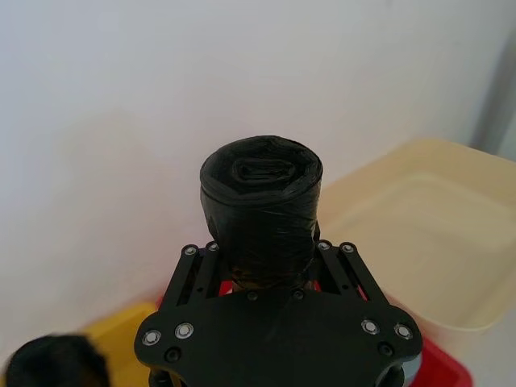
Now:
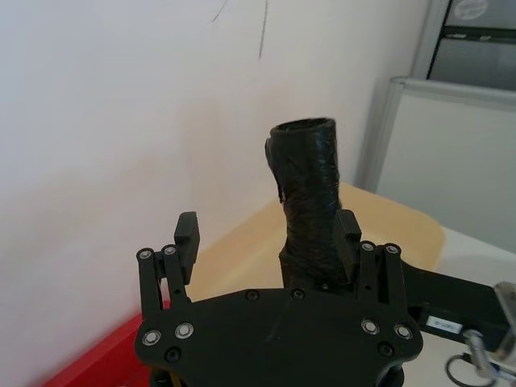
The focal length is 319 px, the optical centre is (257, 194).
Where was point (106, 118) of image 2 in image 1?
[251, 61]
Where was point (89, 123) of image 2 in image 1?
[240, 65]
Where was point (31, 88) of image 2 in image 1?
[205, 31]
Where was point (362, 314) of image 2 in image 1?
on the gripper
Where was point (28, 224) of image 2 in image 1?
[193, 145]
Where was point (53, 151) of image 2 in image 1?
[214, 87]
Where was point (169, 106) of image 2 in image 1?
[299, 53]
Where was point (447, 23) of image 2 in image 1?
out of view
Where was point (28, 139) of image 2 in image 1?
[200, 74]
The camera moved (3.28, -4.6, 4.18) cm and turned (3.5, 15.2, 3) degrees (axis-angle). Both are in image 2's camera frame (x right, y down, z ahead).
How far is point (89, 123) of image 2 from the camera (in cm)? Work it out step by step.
Same point in image 1: (240, 65)
Lens distortion: small
Corrected for the turn = (240, 65) rotated by (-3.5, -15.2, -3) degrees = (147, 84)
Shift in x = 147 - 89 = 58 px
Pixels from centre = 147 - 257 = -110 px
Depth = (focal length × move right - pixels from centre × move ahead) / shift = (319 × 3.28 - (-110) × 4.18) / 58 = (1046.32 - (-459.8)) / 58 = 1506.12 / 58 = 26.0 cm
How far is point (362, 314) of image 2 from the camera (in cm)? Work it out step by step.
Same point in image 1: it moves with the camera, so can't triangulate
Depth ≈ 11.1 cm
